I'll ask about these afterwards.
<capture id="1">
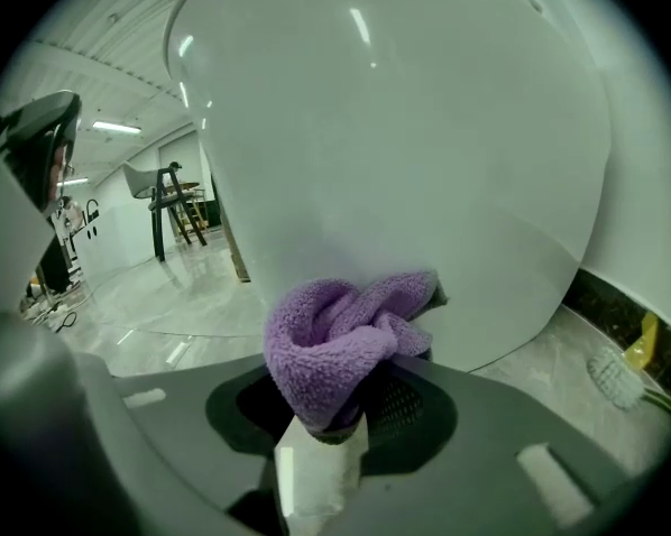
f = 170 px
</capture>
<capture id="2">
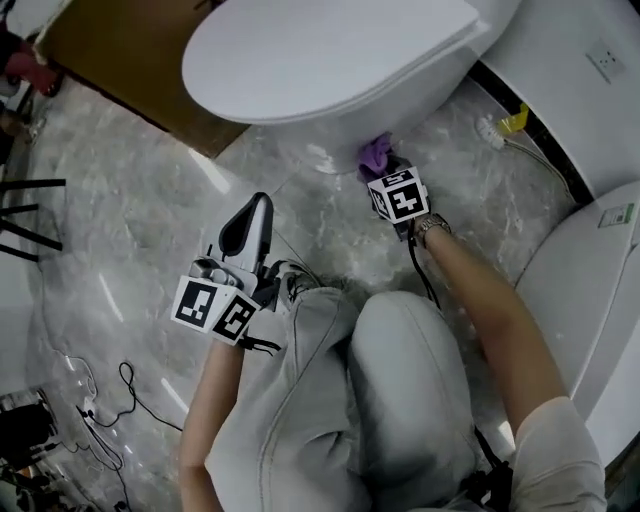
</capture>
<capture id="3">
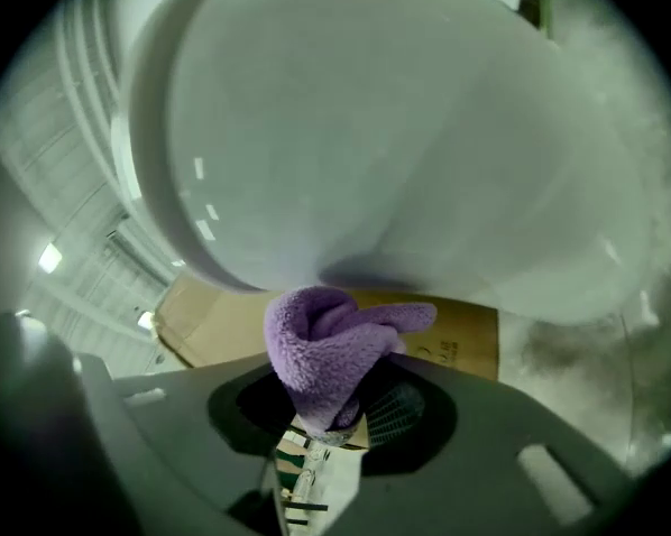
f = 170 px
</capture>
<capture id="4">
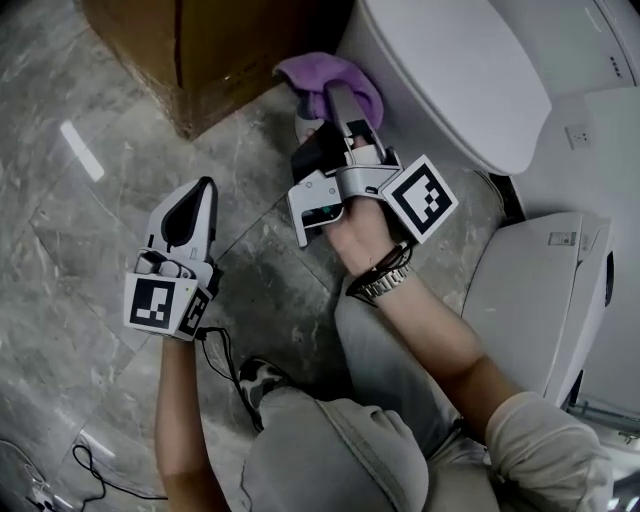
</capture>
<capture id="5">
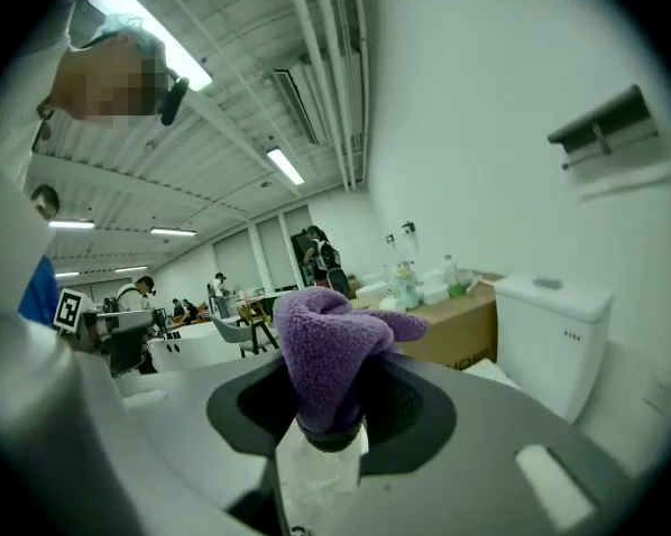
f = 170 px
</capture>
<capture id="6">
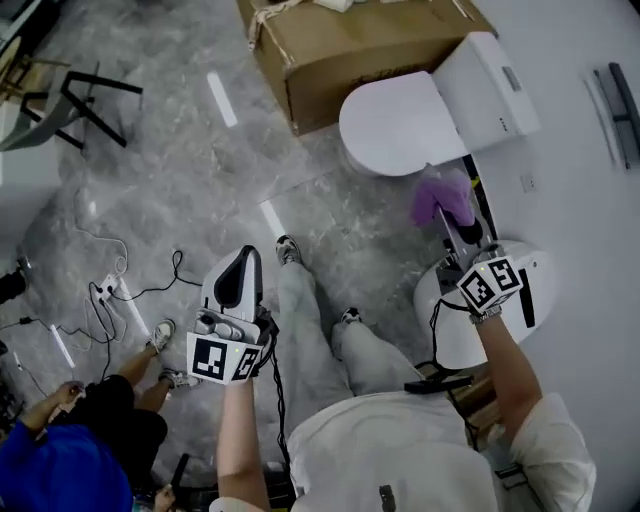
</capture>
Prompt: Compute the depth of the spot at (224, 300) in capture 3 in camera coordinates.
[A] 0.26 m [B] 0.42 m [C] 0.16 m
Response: [A] 0.26 m

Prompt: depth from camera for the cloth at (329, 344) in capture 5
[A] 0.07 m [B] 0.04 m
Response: [A] 0.07 m

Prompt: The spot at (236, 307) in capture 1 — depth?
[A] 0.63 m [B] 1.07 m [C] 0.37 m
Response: [C] 0.37 m

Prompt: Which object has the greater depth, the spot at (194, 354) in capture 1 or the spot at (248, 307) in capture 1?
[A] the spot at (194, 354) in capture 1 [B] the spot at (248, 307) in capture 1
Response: [B] the spot at (248, 307) in capture 1

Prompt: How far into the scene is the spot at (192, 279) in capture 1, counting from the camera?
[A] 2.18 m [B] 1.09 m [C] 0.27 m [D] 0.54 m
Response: [D] 0.54 m

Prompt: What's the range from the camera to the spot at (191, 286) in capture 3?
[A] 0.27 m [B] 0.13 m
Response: [A] 0.27 m

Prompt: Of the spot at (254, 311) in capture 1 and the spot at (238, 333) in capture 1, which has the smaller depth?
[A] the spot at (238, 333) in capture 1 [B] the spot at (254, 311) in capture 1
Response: [A] the spot at (238, 333) in capture 1

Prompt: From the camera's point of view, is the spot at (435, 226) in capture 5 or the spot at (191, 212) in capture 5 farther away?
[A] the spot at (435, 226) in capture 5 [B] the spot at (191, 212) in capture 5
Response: [B] the spot at (191, 212) in capture 5

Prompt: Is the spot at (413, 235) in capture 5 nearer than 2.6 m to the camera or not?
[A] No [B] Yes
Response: [B] Yes

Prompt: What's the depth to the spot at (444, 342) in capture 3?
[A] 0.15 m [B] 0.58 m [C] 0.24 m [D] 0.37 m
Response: [C] 0.24 m

